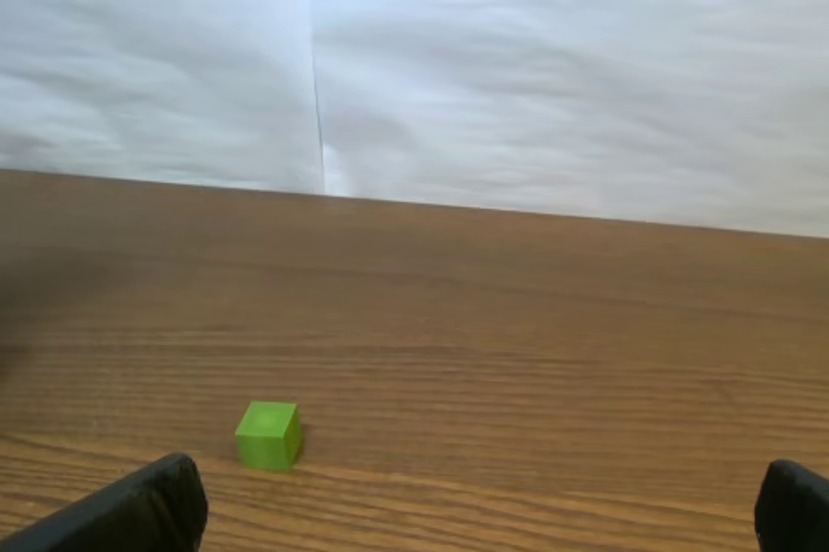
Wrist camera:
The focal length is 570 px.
[INFO] the green cube seen at 266,433 left/right from fingers: 0.12 meters left
[INFO] jaw tips to the green cube seen at 266,433 forward along the tool axis: 0.16 meters
